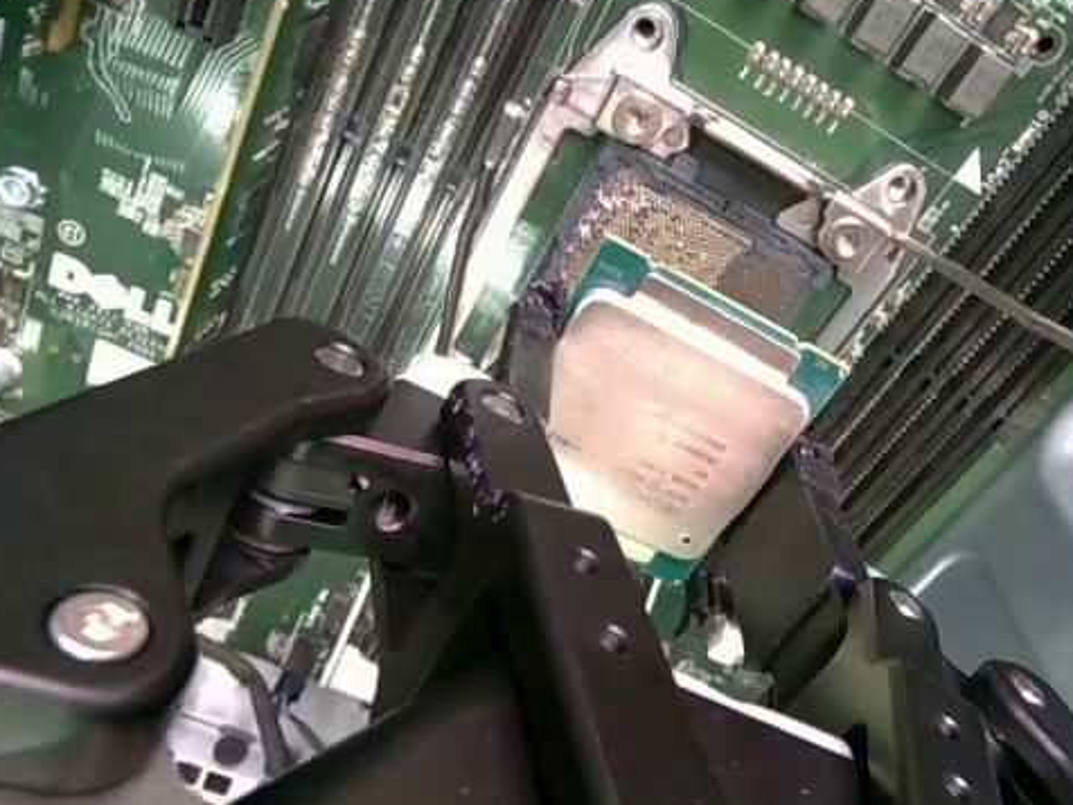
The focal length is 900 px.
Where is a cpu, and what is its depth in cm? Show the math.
Pixel: (679, 404)
Edges: (554, 348), (768, 478)
Size in the image = √((768 − 554)² + (478 − 348)²) = 250 px
Actual size ≈ 4.2 cm
Depth = focal length × actual size / size in the image = 900 × 4.2 / 250 = 15.1 cm
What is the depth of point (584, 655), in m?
0.075
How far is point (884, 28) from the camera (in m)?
0.147
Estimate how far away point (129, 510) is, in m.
0.071
